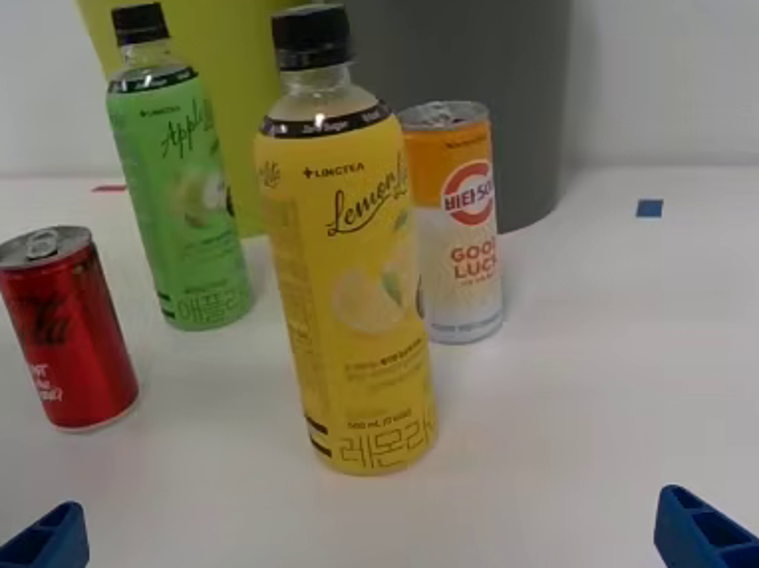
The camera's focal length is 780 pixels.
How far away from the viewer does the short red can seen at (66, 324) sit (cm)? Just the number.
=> 40.4
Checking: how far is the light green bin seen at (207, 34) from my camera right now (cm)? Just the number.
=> 58.2
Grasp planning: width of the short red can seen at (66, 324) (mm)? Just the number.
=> 51
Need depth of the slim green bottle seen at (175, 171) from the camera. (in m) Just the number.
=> 0.476
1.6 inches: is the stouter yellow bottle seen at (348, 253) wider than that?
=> Yes.
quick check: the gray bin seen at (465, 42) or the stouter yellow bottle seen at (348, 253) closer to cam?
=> stouter yellow bottle
